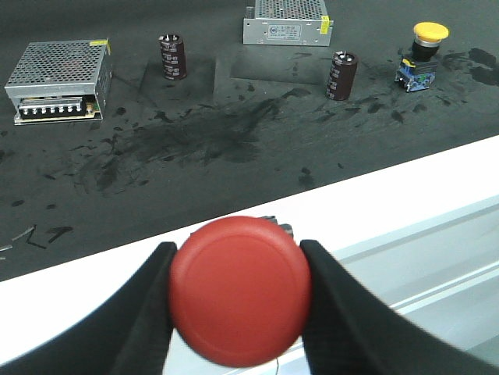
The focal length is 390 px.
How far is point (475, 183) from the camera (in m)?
0.35
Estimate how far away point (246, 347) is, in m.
0.09
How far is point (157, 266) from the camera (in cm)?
9.7
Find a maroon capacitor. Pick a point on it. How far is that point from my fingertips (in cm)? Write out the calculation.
Where the fingertips would meet: pixel (240, 267), depth: about 12.0 cm
Maroon capacitor: pixel (345, 62), depth: about 44.8 cm
Ahead = object depth - fingertip depth = 44.8 - 12.0 = 32.8 cm
Right of the fingertips: about 12.2 cm
Down from the fingertips: about -15.5 cm
Total distance = sqrt(ahead^2 + right^2 + down^2) = sqrt(32.8^2 + 12.2^2 + (-15.5)^2) = 38.3 cm
